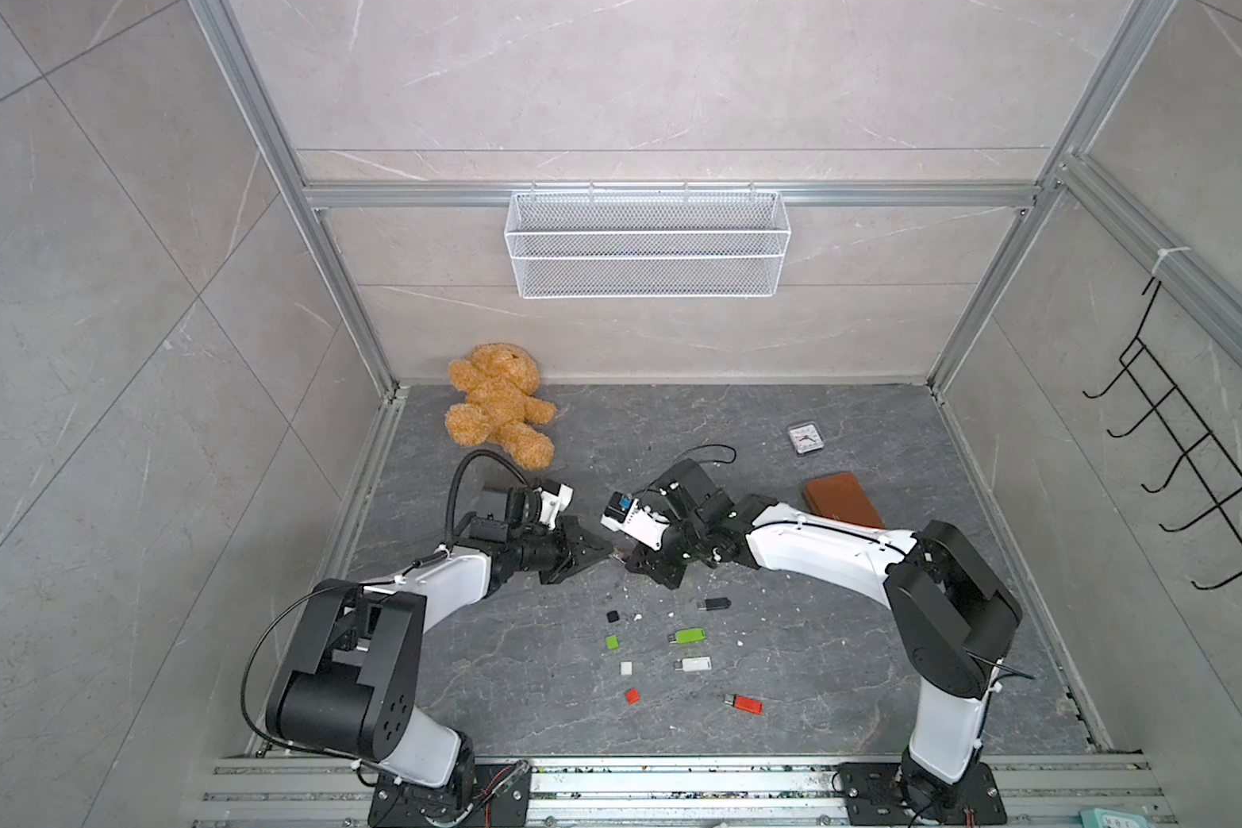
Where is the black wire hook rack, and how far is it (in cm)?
(1196, 448), 69.5 cm
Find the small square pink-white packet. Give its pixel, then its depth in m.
(807, 438), 1.112 m
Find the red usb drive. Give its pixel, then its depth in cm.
(739, 702), 82.6 cm
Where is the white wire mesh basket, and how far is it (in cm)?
(552, 254), 95.3 cm
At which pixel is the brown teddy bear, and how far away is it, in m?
(498, 382), 1.113 m
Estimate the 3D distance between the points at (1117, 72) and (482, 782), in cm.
128.5
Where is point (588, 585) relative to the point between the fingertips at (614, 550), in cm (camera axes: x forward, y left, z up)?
5.9, 4.5, -6.9
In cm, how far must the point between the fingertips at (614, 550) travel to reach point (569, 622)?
14.1
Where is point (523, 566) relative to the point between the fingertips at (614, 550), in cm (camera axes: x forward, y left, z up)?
-7.8, 12.3, -0.6
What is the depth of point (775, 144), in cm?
88.9
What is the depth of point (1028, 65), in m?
0.815
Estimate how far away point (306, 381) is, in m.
0.986
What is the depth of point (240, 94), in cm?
80.3
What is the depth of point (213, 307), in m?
0.761
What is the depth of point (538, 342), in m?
1.186
